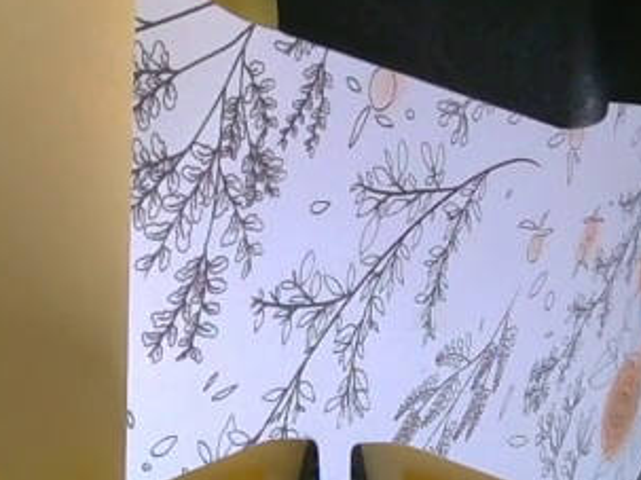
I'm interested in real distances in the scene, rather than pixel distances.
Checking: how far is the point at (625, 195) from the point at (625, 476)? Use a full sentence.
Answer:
From the point at (625, 195) to the point at (625, 476) it is 12.7 cm.
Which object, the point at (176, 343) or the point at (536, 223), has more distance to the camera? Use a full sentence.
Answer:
For the point at (176, 343) versus the point at (536, 223), the deeper object is the point at (536, 223).
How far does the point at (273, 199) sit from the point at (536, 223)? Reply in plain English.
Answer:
Straight-line distance, the point at (536, 223) to the point at (273, 199): 10.9 cm.
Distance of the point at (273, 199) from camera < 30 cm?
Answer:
Yes.
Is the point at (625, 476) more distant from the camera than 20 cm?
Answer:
Yes.
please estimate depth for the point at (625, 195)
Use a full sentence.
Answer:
The depth at the point at (625, 195) is 28.1 cm.
